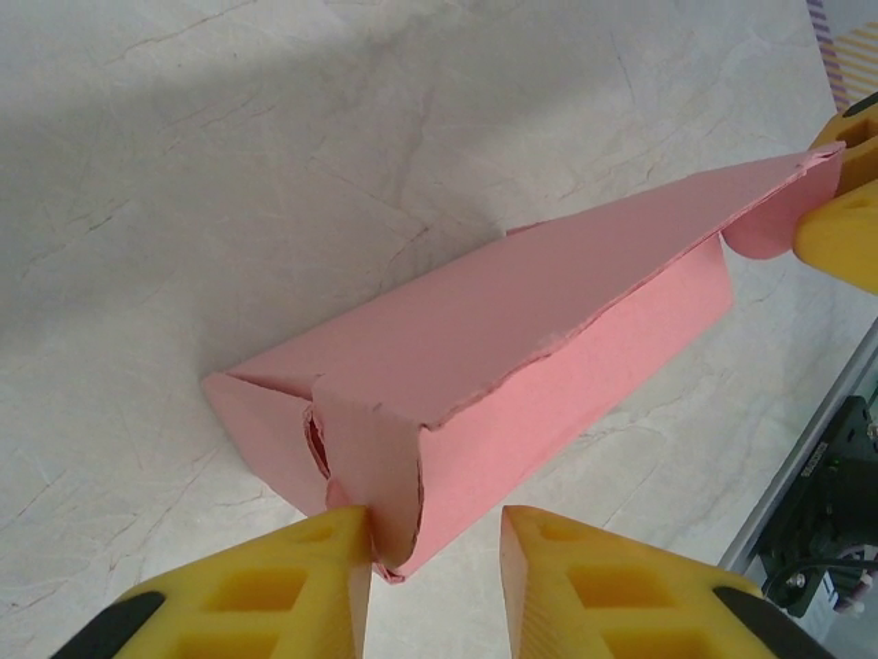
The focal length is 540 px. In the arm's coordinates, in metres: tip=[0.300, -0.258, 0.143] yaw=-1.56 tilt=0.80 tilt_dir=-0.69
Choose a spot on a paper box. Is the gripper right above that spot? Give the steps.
Paper box: at (416, 405)
Going straight down, the gripper lands at: (274, 475)
Error right in the image ≈ -0.011 m (measured in the arm's xy plane; from this camera angle, the point appears right of the landing spot)
Error up in the image ≈ 0.023 m
Image right, in the arm's axes = (cos(yaw), sin(yaw)) = (cos(-1.56), sin(-1.56)) = (0.011, -1.000)
Image up, in the arm's axes = (-sin(yaw), cos(yaw)) = (1.000, 0.011)
Move = error right × image right + error up × image up = -0.011 × (0.011, -1.000) + 0.023 × (1.000, 0.011) = (0.023, 0.011) m
Target = tip + move = (0.300, -0.258) + (0.023, 0.011) = (0.323, -0.247) m
Distance to move = √(0.023² + 0.011²) = 0.025 m
Lined up (within 0.02 m)? 0.025 ≥ 0.02, so no
